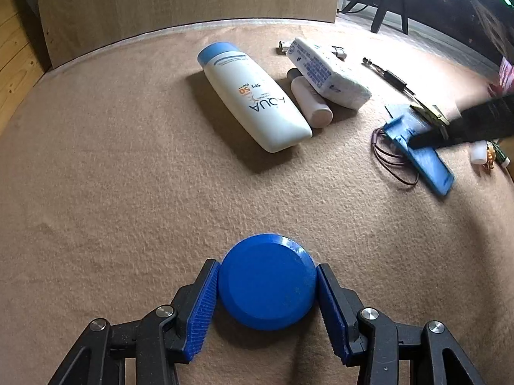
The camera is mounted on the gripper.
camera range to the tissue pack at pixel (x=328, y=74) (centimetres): 16
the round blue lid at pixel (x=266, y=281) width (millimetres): 48
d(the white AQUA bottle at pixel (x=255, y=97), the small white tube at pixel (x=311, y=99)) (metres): 0.04
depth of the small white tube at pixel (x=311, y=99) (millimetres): 168
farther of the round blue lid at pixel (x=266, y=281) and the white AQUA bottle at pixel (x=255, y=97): white AQUA bottle
